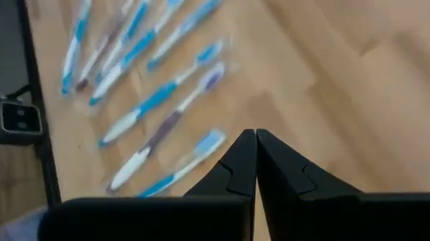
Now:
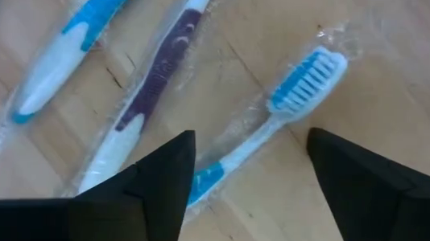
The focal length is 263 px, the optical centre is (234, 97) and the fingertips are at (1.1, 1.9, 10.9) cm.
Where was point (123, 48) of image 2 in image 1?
[150, 121]
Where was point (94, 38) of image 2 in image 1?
[141, 116]
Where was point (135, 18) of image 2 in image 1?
[158, 111]
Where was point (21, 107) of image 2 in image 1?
[106, 138]
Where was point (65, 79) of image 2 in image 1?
[124, 131]
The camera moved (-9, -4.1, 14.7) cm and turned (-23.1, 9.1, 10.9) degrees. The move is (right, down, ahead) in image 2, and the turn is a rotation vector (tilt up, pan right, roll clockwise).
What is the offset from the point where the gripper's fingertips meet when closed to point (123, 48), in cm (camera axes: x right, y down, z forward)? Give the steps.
In image 1: (150, 121)
Lens distortion: small
Corrected for the turn = (150, 121) rotated by (23.1, -9.1, -10.9) degrees = (93, 33)
Disparity in x = 93 - 123 = -30 px
Pixels from centre = 93 - 234 = -141 px
Depth = (focal length · move right - pixels from centre · move ahead) / disparity = (263 · (-9) - (-141) · 14.7) / (-30) = (-2367 - (-2072.7)) / (-30) = -294.3 / (-30) = 9.8 cm
Right of the camera = (x - centre x) · depth / focal length = (123 - 234) · 9.8 / 263 = -4.1 cm
Down from the camera = (y - centre y) · depth / focal length = (48 - 97) · 9.8 / 263 = -1.8 cm
From the fingertips = (right, down, depth) - fingertips = (-4.1, -1.8, 9.8) - (1.1, 1.9, 10.9) = (-5.2, -3.7, -1.1) cm
If I closed now, would that point be between the fingertips? no
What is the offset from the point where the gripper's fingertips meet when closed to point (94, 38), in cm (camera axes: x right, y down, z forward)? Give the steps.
In image 1: (141, 116)
Lens distortion: small
Corrected for the turn = (141, 116) rotated by (23.1, -9.1, -10.9) degrees = (81, 29)
Disparity in x = 81 - 94 = -13 px
Pixels from centre = 81 - 234 = -153 px
Depth = (focal length · move right - pixels from centre · move ahead) / disparity = (263 · (-9) - (-153) · 14.7) / (-13) = (-2367 - (-2249.1)) / (-13) = -117.9 / (-13) = 9.1 cm
Right of the camera = (x - centre x) · depth / focal length = (94 - 234) · 9.1 / 263 = -4.8 cm
Down from the camera = (y - centre y) · depth / focal length = (38 - 97) · 9.1 / 263 = -2.0 cm
From the fingertips = (right, down, depth) - fingertips = (-4.8, -2.0, 9.1) - (1.1, 1.9, 10.9) = (-5.9, -3.9, -1.8) cm
If I closed now, would that point be between the fingertips? no
